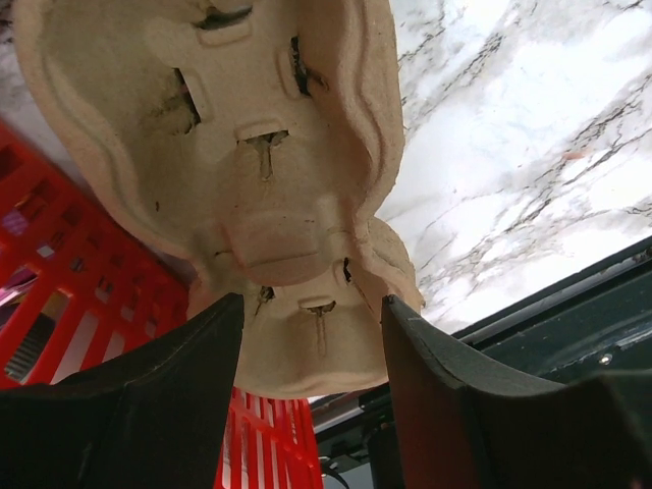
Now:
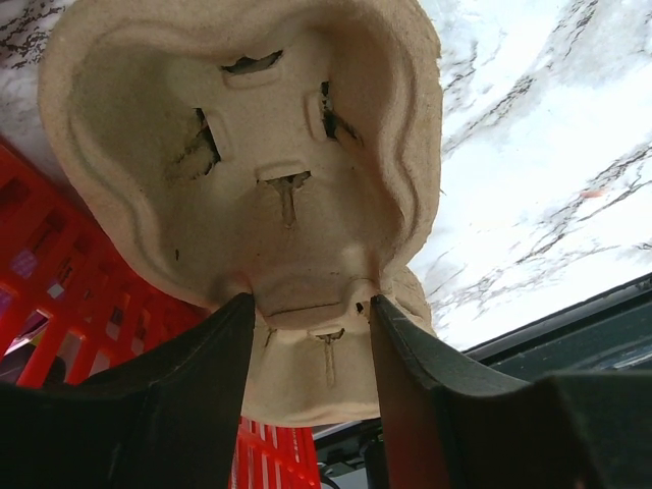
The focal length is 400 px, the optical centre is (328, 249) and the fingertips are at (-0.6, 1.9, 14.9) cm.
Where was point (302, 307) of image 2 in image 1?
[280, 257]
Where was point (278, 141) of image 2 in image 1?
[254, 99]
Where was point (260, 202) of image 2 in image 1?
[239, 160]
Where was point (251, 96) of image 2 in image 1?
[225, 53]
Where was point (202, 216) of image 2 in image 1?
[184, 175]
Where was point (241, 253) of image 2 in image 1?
[221, 207]
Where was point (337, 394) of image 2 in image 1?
[328, 364]
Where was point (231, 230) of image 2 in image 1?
[212, 188]
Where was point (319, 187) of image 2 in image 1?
[296, 145]
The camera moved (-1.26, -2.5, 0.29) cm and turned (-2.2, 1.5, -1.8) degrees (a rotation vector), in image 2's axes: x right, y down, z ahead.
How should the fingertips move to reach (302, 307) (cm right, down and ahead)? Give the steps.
In image 1: (280, 257)
Lens distortion: small
Without the rotation = (280, 257) rotated by (2.2, -1.5, 1.8) degrees = (269, 240)
Disparity in y = 240 - 307 = -67 px
Pixels from centre = 240 - 249 = -9 px
Depth = (focal length * move down - pixels from centre * move ahead) / disparity = (400 * (-2.5) - (-9) * 0.29) / (-67) = (-1000 - (-2.61)) / (-67) = -997.39 / (-67) = 14.9 cm
Right of the camera = (x - centre x) * depth / focal length = (302 - 328) * 14.9 / 400 = -1.0 cm
Down from the camera = (y - centre y) * depth / focal length = (307 - 249) * 14.9 / 400 = 2.2 cm
From the fingertips = (right, down, depth) - fingertips = (-1.0, 2.2, 14.9) - (-0.6, 1.9, 14.9) = (-0.4, 0.3, 0.0) cm
If I closed now, would that point be between the fingertips? yes
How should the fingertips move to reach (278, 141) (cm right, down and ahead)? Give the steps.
In image 1: (254, 99)
Lens distortion: small
Without the rotation = (254, 99) rotated by (2.2, -1.5, 1.8) degrees = (247, 78)
Disparity in y = 78 - 141 = -63 px
Pixels from centre = 78 - 249 = -171 px
Depth = (focal length * move down - pixels from centre * move ahead) / disparity = (400 * (-2.5) - (-171) * 0.29) / (-63) = (-1000 - (-49.59)) / (-63) = -950.41 / (-63) = 15.1 cm
Right of the camera = (x - centre x) * depth / focal length = (278 - 328) * 15.1 / 400 = -1.9 cm
Down from the camera = (y - centre y) * depth / focal length = (141 - 249) * 15.1 / 400 = -4.1 cm
From the fingertips = (right, down, depth) - fingertips = (-1.9, -4.1, 15.1) - (-0.6, 1.9, 14.9) = (-1.3, -6.0, 0.2) cm
If I closed now, would that point be between the fingertips? no
